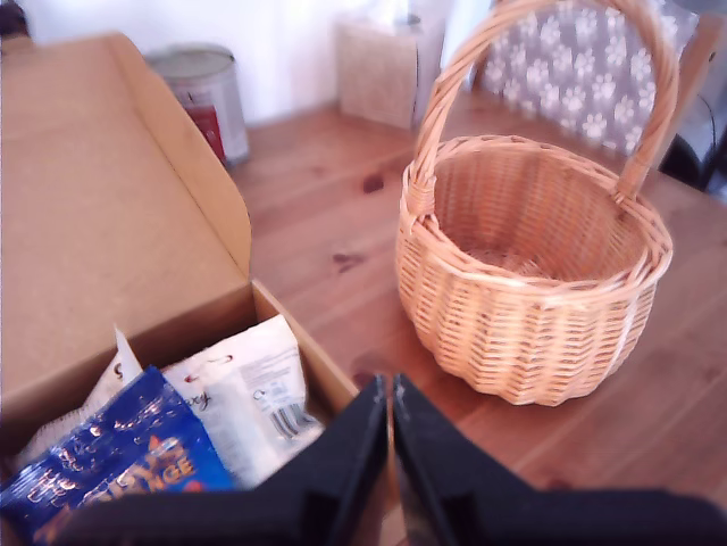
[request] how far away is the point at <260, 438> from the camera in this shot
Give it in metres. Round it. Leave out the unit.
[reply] 0.32
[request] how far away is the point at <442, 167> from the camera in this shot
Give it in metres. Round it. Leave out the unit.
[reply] 0.44
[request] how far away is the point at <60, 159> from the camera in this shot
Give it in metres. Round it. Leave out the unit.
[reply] 0.39
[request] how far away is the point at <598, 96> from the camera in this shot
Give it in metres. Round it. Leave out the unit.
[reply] 0.69
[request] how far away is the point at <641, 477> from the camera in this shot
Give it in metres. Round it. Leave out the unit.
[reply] 0.34
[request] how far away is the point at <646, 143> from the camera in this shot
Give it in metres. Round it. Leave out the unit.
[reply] 0.36
